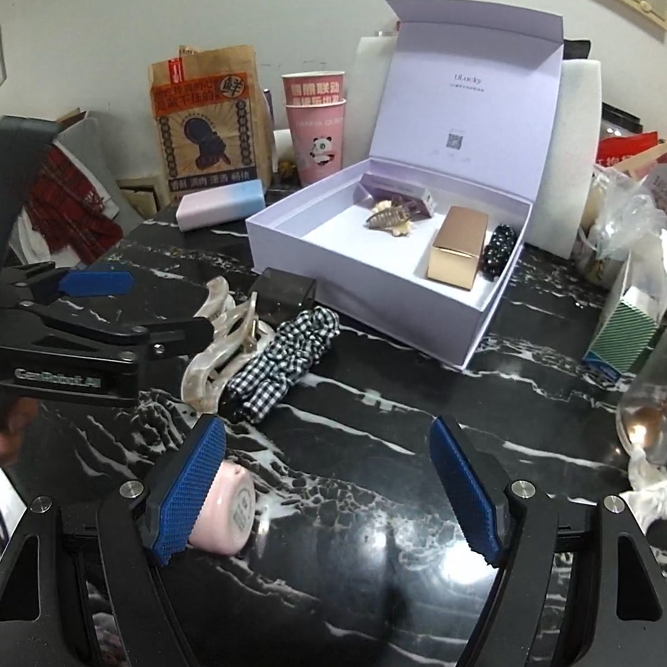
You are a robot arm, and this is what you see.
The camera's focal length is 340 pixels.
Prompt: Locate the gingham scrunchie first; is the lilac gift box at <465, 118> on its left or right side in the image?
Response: right

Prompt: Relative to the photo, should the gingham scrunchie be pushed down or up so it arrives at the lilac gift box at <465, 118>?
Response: up

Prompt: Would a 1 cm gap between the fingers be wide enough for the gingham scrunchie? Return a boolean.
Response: False

